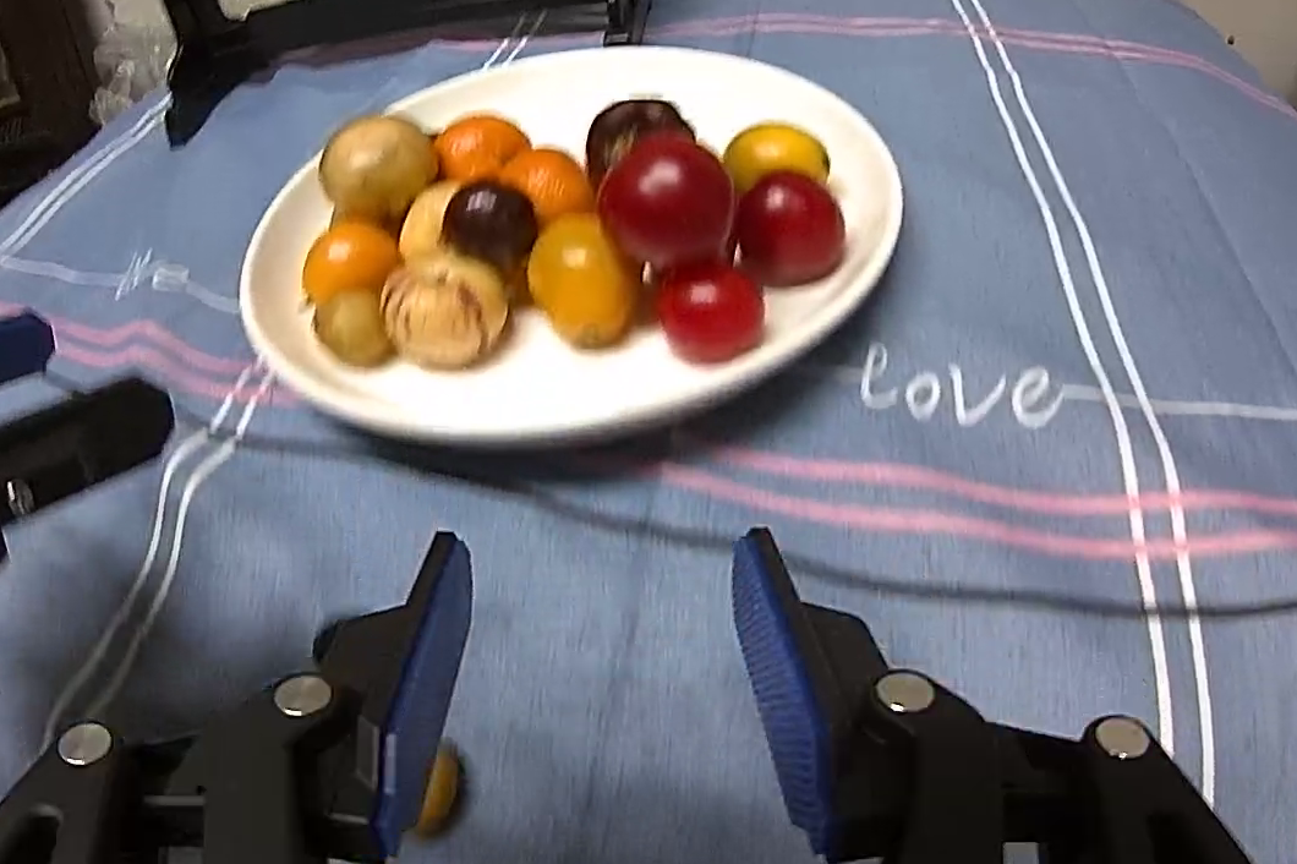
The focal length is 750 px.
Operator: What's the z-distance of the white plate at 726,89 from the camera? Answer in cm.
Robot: About 33.7 cm.
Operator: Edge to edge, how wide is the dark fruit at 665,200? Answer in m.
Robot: About 0.040 m.
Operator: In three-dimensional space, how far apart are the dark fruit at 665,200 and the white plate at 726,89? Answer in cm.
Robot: About 15.7 cm.
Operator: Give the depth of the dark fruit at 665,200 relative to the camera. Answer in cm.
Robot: About 21.0 cm.
